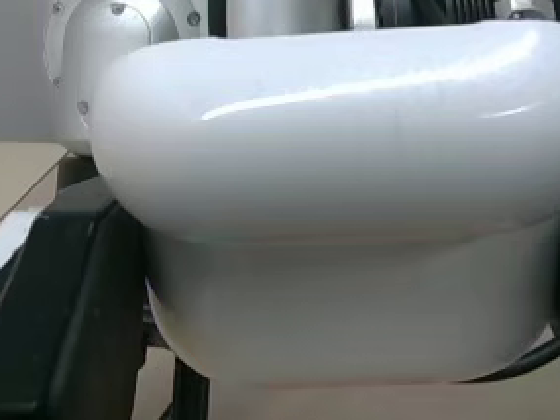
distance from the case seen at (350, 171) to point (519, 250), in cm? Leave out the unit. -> 2.5
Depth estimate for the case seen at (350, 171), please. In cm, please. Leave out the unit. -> 7.5
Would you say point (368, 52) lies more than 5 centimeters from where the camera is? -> Yes.
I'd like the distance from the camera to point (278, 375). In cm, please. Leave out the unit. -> 9.7
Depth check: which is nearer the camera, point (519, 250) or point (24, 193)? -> point (519, 250)
